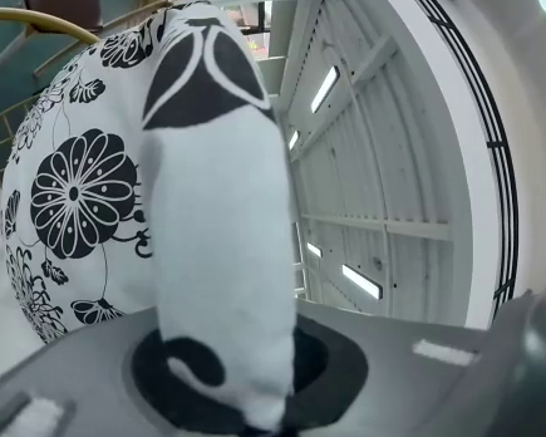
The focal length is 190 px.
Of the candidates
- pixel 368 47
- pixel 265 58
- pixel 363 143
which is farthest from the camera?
pixel 265 58

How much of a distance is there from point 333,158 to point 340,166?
0.811ft

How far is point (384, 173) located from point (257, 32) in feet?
10.76

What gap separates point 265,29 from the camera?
250.5 centimetres

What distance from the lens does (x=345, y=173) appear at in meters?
2.89

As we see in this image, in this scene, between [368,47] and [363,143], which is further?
[363,143]

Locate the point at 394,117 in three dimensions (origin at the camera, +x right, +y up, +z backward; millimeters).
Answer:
(1320, 1017, -1720)

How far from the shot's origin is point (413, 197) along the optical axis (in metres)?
1.77

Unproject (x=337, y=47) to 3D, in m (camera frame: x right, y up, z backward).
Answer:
(1.036, 2.414, -2.110)

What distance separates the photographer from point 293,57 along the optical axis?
3.17m

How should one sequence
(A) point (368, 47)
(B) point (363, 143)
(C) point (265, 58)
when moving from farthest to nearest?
(C) point (265, 58), (B) point (363, 143), (A) point (368, 47)

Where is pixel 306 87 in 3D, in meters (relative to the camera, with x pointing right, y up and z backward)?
(0.779, 2.639, -3.379)

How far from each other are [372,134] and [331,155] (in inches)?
42.15

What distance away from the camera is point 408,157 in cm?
170.9

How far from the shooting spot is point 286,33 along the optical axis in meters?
2.64

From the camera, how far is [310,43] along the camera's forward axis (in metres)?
2.68

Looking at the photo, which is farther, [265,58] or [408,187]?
[265,58]

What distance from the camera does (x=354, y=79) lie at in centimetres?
186.6

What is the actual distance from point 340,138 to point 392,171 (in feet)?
3.75

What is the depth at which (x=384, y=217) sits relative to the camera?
7.255 ft

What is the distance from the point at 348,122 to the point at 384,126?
0.74m

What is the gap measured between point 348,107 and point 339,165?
912mm

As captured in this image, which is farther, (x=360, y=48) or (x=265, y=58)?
(x=265, y=58)
